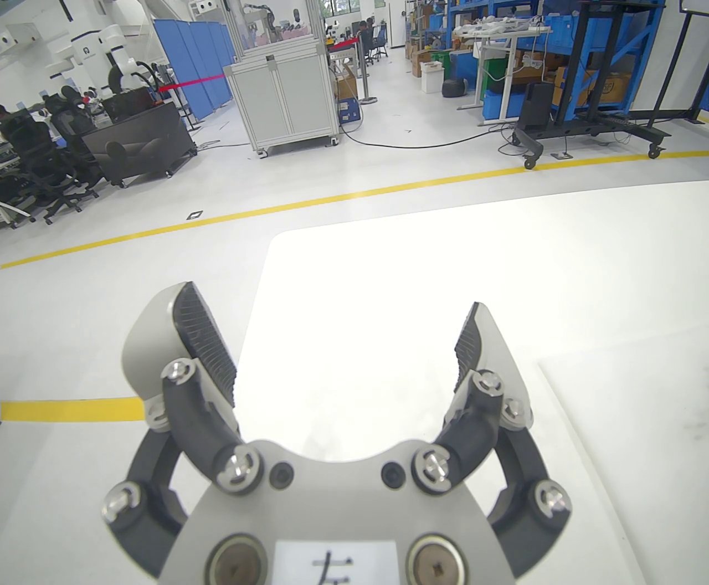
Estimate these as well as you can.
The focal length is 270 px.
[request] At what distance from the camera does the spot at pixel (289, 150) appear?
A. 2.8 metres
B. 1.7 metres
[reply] A
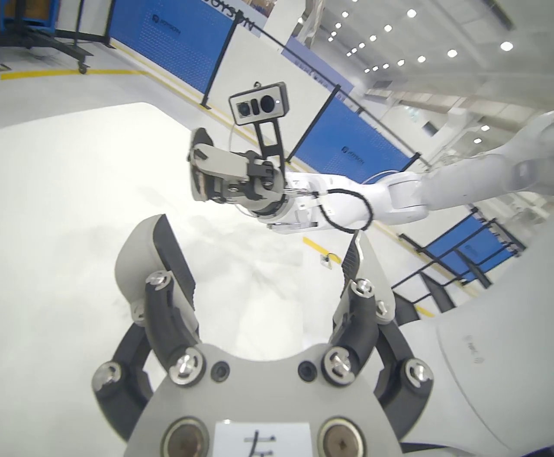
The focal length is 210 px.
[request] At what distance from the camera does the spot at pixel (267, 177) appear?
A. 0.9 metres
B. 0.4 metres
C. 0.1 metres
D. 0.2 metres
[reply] D
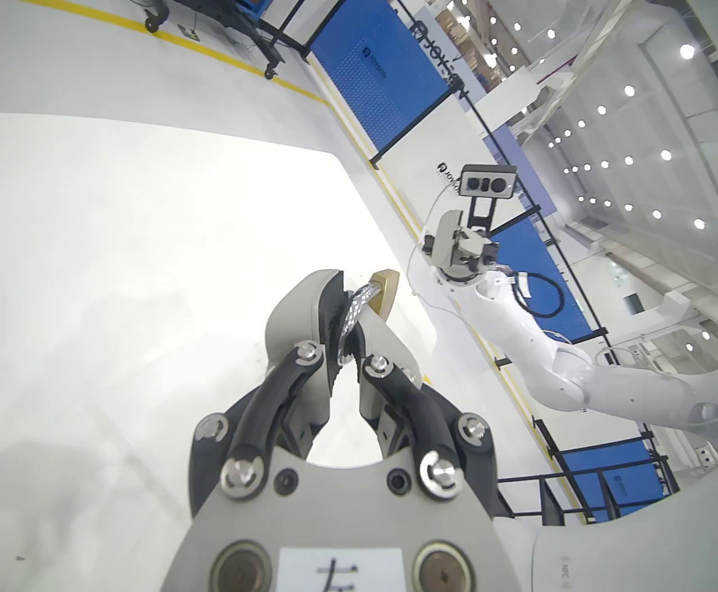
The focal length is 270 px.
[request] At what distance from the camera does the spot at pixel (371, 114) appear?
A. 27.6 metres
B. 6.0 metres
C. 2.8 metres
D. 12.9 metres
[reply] C
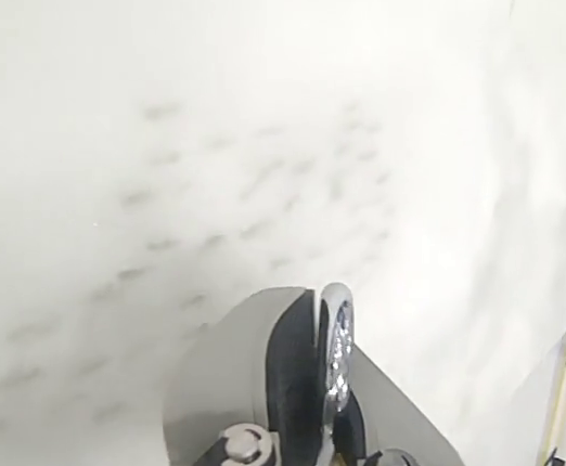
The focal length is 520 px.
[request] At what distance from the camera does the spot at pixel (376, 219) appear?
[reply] 0.2 metres
